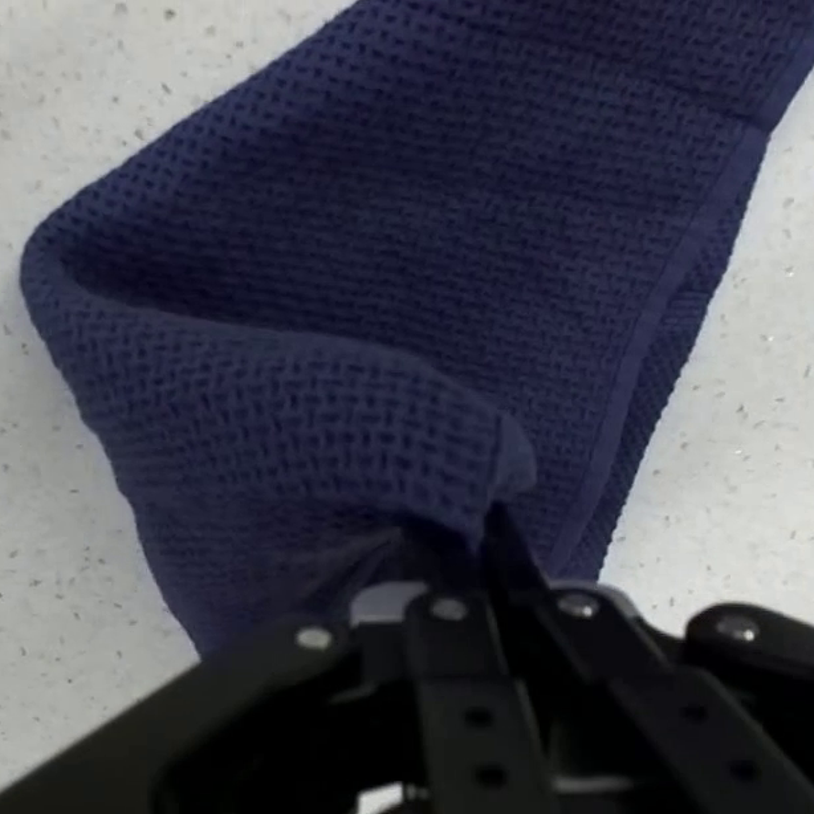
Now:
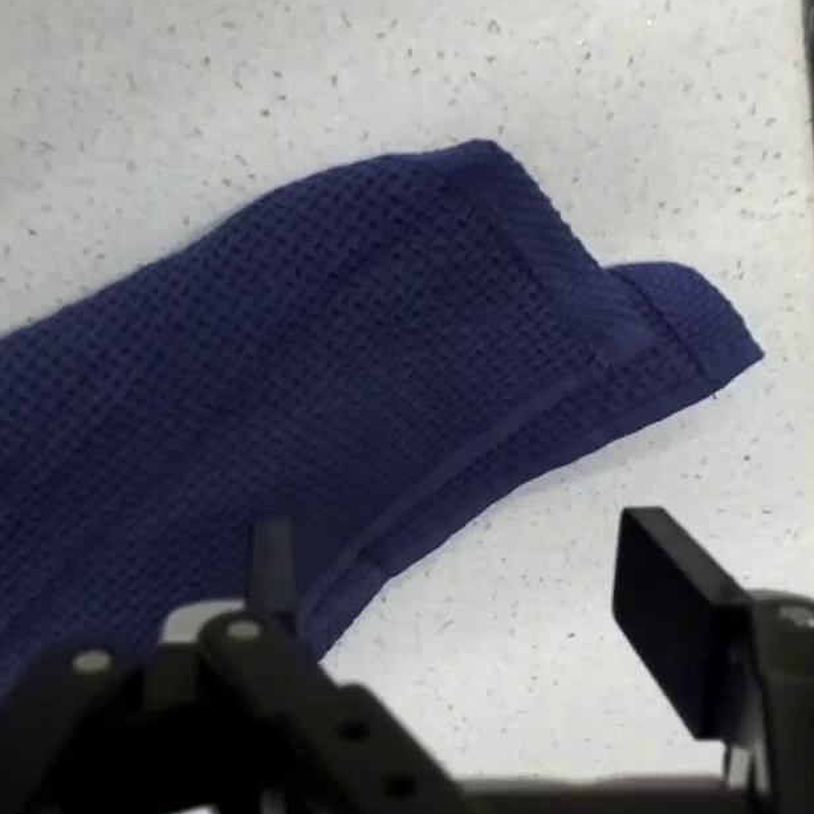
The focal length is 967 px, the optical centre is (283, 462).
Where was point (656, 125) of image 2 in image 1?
out of view
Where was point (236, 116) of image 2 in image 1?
out of view
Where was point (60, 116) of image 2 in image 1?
out of view
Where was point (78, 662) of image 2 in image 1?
on the gripper
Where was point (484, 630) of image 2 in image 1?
out of view
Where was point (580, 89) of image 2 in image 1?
out of view
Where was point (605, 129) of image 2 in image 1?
out of view
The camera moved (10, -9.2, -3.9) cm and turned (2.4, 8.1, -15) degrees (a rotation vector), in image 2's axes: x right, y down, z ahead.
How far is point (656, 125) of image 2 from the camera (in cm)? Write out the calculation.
In image 1: out of view, so can't triangulate
Depth by eye ≈ 26.2 cm
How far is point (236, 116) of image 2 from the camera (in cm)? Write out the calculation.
In image 1: out of view, so can't triangulate
Depth by eye ≈ 24.9 cm
